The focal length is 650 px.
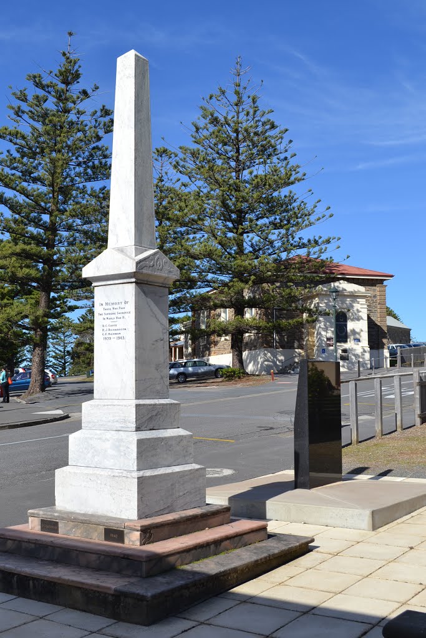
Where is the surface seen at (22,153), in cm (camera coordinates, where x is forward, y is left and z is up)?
(3275, 967, 839)

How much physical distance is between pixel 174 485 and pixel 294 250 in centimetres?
3509

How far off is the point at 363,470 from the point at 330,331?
3720cm

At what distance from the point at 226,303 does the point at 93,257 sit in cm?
1050

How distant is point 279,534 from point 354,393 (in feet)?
24.7

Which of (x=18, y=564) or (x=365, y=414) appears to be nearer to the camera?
(x=18, y=564)

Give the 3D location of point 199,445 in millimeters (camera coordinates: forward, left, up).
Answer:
(14227, 288, -2779)

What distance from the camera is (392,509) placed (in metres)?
6.98

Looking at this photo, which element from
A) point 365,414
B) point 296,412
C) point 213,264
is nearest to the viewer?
point 296,412

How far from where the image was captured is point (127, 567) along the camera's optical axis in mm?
4750

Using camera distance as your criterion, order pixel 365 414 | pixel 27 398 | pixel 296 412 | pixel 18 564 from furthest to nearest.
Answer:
pixel 27 398, pixel 365 414, pixel 296 412, pixel 18 564

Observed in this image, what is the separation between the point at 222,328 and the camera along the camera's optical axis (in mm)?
39094

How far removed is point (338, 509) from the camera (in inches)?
270

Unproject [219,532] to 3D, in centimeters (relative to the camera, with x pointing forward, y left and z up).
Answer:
(556, -5, -184)

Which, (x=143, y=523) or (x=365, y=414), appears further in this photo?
(x=365, y=414)

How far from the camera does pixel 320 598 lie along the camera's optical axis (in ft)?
15.3

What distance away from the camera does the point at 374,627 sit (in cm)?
405

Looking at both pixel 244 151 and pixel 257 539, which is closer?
pixel 257 539

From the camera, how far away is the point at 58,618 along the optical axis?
175 inches

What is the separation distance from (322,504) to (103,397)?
2.80 metres

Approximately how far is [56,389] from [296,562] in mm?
31800

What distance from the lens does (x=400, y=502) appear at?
7145 mm

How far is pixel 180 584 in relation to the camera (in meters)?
4.52
